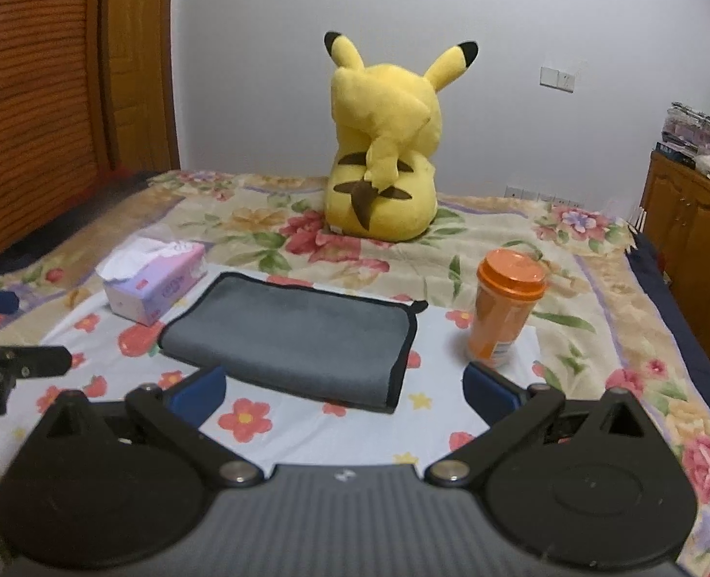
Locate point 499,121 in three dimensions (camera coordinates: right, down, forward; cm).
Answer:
(64.9, -74.0, 139.4)

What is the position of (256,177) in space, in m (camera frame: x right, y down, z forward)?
(-0.294, -0.332, 1.013)

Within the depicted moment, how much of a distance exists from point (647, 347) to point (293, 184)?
938mm

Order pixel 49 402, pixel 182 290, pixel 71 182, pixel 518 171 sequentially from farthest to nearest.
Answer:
pixel 518 171 → pixel 71 182 → pixel 182 290 → pixel 49 402

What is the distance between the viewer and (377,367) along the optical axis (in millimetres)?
382

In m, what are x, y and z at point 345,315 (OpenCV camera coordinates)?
(-0.012, 0.036, 0.477)

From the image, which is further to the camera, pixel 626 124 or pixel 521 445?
pixel 626 124

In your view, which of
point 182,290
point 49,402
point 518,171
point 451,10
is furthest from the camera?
point 518,171

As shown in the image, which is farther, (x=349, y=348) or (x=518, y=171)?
(x=518, y=171)

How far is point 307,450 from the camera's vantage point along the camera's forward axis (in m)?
0.315

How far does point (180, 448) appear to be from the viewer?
0.201 ft

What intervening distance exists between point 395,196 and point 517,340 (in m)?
0.355

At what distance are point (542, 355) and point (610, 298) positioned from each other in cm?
28.8

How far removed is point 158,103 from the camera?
1.517m

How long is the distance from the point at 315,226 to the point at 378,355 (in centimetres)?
44.1

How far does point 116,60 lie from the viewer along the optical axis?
3.726ft

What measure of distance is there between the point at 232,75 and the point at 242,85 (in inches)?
3.52

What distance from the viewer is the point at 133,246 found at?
472mm

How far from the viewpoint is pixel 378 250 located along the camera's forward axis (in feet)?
2.242

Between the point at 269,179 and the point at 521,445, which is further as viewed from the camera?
the point at 269,179

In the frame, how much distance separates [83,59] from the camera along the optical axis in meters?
0.602

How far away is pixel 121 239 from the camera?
0.649 m

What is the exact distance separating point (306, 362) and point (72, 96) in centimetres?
92.7
